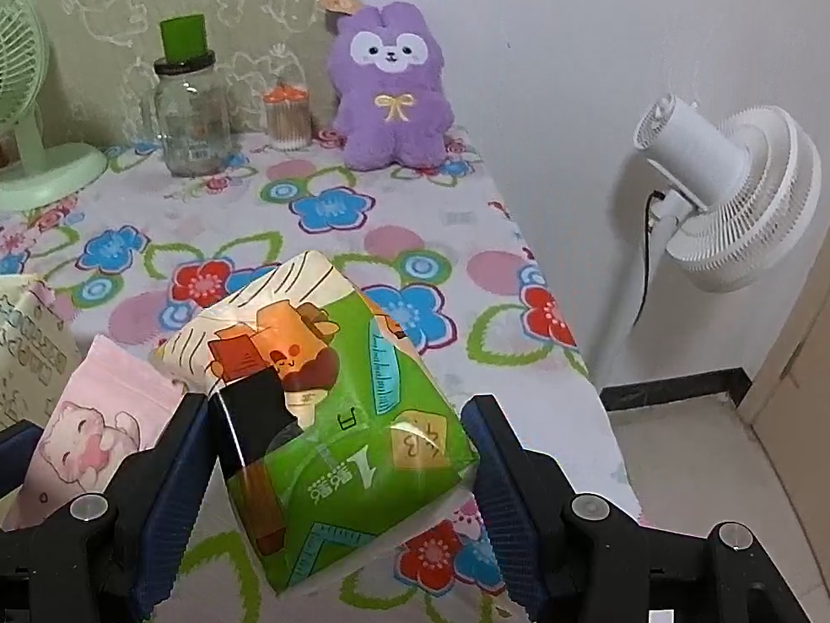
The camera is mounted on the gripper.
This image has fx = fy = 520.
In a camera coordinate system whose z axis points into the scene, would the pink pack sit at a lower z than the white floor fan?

Yes.

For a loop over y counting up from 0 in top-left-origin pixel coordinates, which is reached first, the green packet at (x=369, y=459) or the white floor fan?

The white floor fan.

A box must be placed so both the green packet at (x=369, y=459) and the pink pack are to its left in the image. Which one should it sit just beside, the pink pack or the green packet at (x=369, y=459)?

The green packet.

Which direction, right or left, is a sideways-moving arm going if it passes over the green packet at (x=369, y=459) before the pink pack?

Left.

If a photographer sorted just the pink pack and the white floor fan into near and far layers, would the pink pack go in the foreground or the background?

The foreground.

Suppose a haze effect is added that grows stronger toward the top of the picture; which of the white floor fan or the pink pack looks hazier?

The white floor fan.

